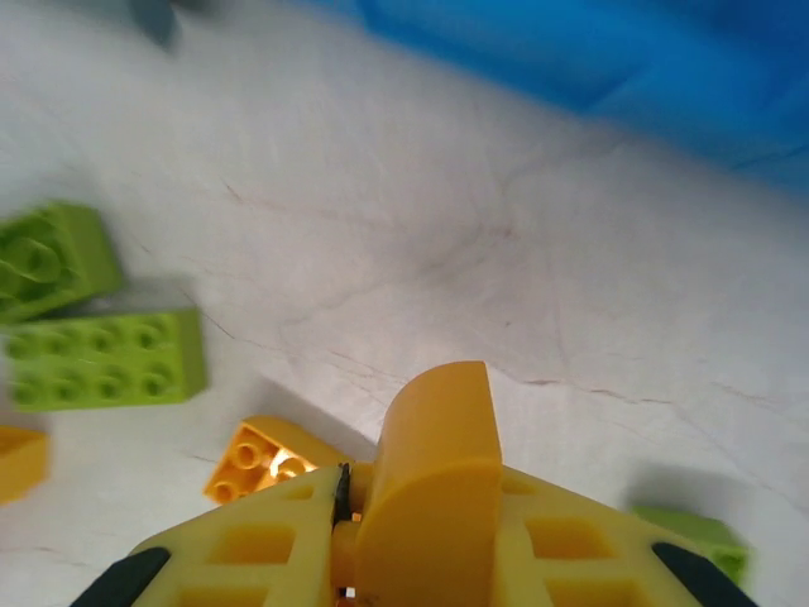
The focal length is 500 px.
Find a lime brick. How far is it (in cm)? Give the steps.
Pixel: (57, 258)
Edges: (33, 211), (63, 305)
Size in the image = sqrt((63 - 33)^2 + (305 - 211)^2) = 99 px
Actual size ≈ 3.3 cm
Distance = focal length * actual size / size in the image = 500 * 3.3 / 99 = 16.7 cm
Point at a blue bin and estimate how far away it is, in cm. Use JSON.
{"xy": [705, 75], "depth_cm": 10.6}
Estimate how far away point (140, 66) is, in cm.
17.5
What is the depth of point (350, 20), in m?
0.17
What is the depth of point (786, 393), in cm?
16.9
